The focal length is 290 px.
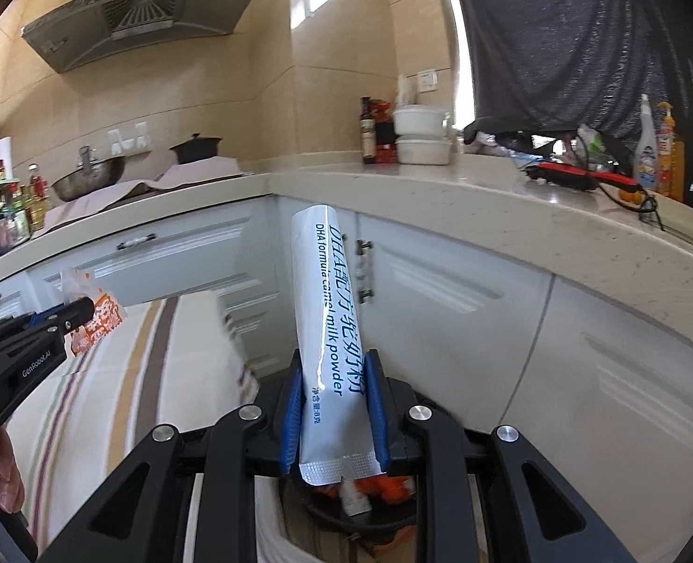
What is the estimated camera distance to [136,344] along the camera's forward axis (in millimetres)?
331

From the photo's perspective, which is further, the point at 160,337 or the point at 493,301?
the point at 160,337

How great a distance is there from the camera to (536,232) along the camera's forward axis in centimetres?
21.2

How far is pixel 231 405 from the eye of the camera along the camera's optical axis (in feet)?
0.909

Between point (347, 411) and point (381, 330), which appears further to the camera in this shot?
point (381, 330)

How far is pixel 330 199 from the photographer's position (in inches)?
20.10

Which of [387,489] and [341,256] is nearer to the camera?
[341,256]

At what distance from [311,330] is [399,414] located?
0.163 feet

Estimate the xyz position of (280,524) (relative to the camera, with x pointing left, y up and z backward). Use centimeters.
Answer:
(8.8, -33.7, -28.6)

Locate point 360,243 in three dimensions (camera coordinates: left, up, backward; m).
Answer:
(-0.023, 0.063, -0.473)

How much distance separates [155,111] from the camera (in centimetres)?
88.0

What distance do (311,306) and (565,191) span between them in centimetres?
47.4

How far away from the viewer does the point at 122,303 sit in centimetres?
62.9

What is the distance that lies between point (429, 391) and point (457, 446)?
0.431 metres

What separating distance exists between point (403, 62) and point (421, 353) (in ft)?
3.502

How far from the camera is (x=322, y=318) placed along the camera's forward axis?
0.113 m

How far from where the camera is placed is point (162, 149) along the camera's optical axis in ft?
3.166

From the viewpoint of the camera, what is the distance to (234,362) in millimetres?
339

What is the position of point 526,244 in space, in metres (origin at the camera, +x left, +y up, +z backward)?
(-0.164, 0.034, -0.226)

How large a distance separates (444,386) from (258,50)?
1.365 meters

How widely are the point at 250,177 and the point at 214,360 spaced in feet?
1.865

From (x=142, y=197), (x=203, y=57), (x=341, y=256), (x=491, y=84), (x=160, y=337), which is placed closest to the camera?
(x=341, y=256)

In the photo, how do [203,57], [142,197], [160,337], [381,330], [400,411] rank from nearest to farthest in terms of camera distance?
[400,411], [160,337], [381,330], [142,197], [203,57]
